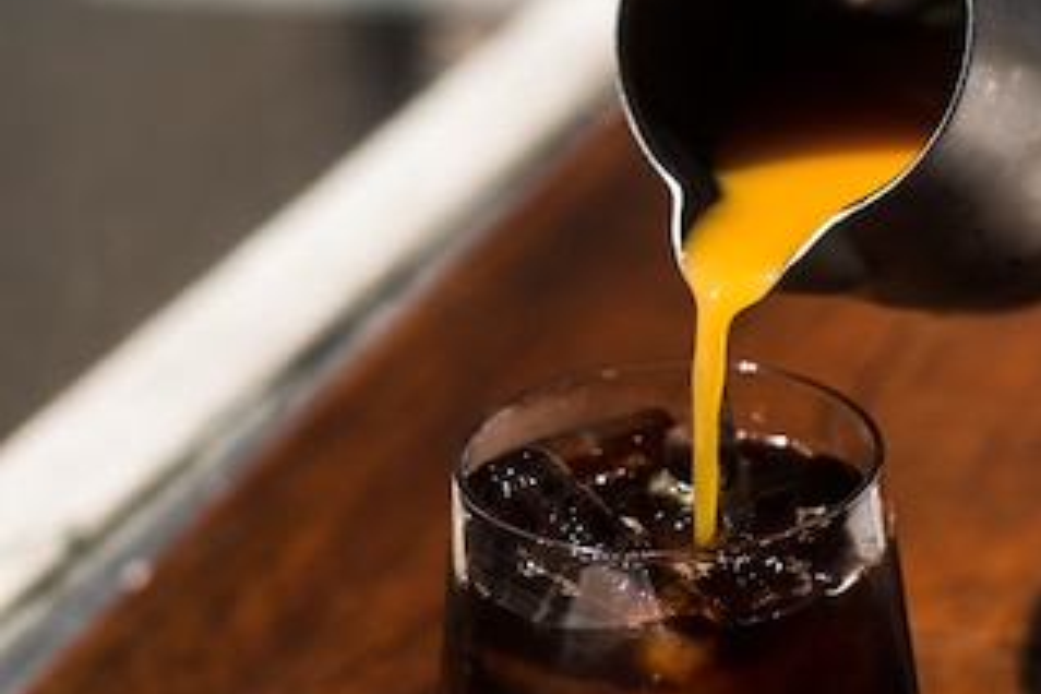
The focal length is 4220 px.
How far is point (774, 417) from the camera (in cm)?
66.8
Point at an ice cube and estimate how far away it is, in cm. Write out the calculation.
Location: (548, 502)
Endpoints: (479, 469), (636, 545)
Size in pixels = sqrt((636 - 479)^2 + (545 - 469)^2) = 174 px
Physical size: about 2.7 cm
Distance from the camera = focal length * physical size / size in pixels = 4220 * 2.7 / 174 = 65.5 cm
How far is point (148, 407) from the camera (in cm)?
93.5
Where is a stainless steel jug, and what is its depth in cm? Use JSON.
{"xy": [941, 14], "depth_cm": 70.5}
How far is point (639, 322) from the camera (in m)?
0.91
